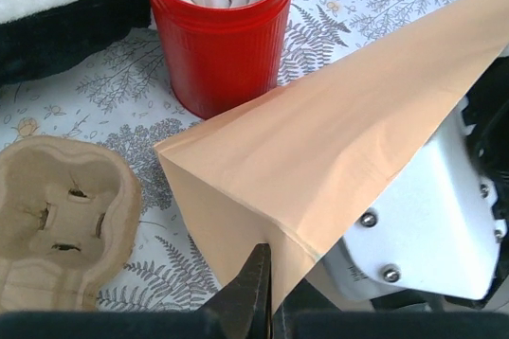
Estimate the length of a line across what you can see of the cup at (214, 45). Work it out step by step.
Actual size ~ 9.3 cm
Endpoints: (163, 51), (282, 39)
Size in the image = sqrt((282 - 163)**2 + (51 - 39)**2) = 120 px
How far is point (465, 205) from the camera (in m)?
0.124
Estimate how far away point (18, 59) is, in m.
0.297
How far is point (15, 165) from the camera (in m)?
0.294
